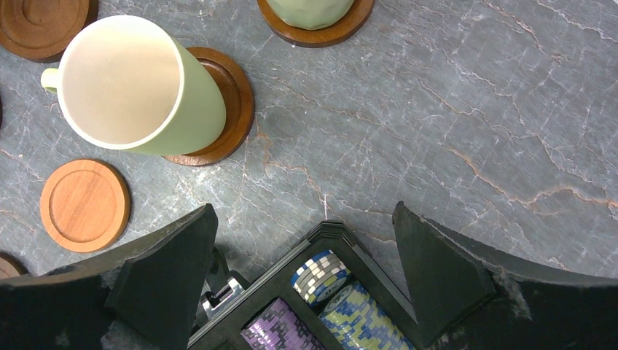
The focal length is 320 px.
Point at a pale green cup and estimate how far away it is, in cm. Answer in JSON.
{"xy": [140, 98], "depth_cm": 24.9}
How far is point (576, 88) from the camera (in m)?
0.267
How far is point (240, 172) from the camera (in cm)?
29.3
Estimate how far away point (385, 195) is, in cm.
27.9
